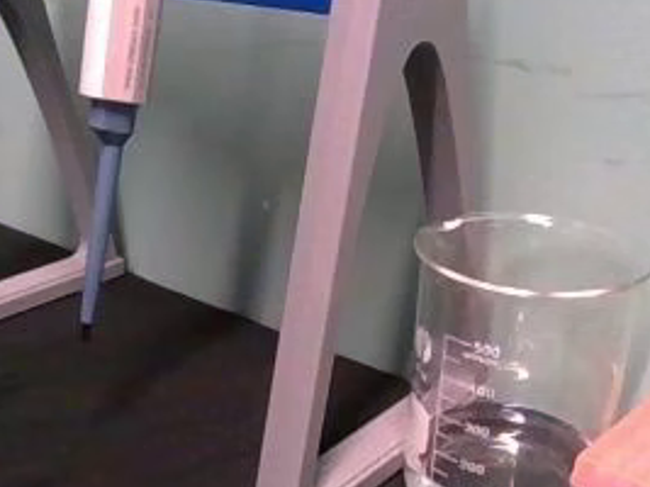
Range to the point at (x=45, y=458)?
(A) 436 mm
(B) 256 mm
A
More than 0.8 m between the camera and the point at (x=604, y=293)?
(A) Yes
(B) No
B
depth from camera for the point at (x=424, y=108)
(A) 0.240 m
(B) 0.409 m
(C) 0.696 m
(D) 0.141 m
B
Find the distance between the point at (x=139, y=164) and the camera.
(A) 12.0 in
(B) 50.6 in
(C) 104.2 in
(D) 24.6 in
D
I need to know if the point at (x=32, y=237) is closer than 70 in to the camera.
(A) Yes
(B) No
A
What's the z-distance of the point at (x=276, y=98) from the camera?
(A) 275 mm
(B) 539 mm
B
